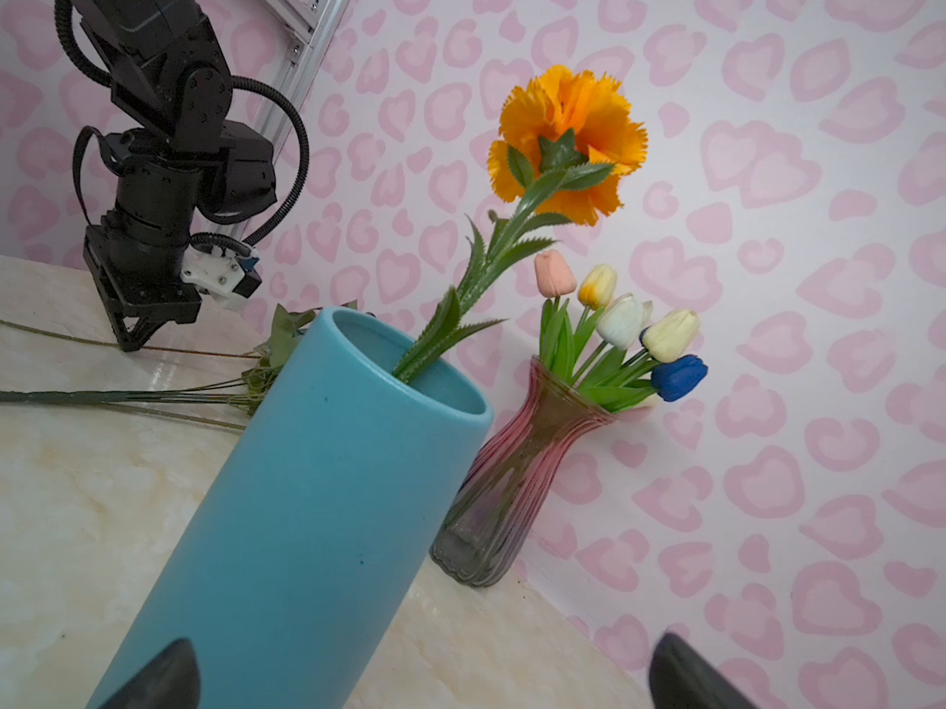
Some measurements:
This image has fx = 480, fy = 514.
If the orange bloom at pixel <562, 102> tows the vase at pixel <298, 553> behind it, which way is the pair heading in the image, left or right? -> Right.
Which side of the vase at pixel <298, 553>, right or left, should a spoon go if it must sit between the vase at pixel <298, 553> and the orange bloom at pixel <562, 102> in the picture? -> Right.
